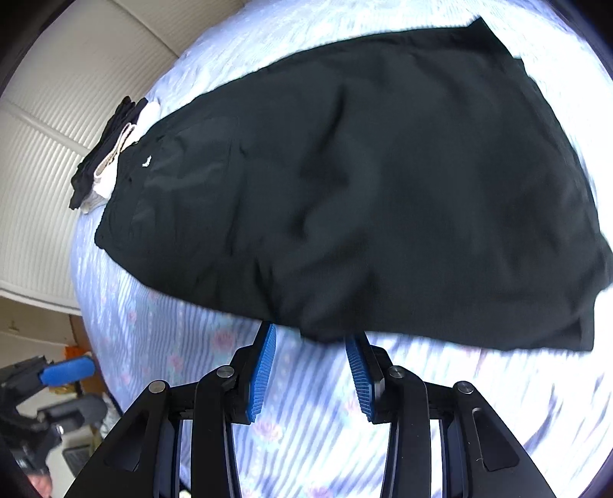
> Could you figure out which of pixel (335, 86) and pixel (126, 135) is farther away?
Pixel (126, 135)
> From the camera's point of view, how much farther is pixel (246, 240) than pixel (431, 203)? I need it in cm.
3.4 centimetres
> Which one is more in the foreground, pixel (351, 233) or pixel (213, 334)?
Pixel (351, 233)
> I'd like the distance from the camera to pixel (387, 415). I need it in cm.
6.8 centimetres
